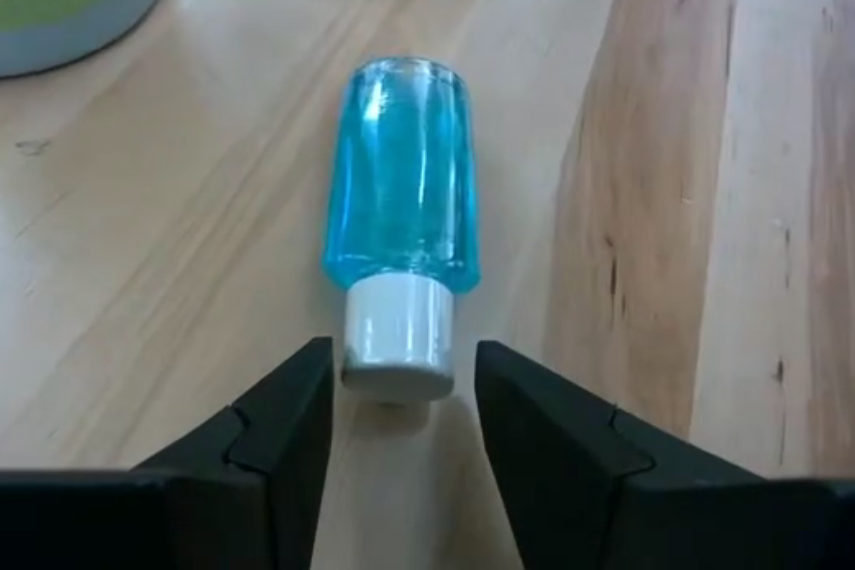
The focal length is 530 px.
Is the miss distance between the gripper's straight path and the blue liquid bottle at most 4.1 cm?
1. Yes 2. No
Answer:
1
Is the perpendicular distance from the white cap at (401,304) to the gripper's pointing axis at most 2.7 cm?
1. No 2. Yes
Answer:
2
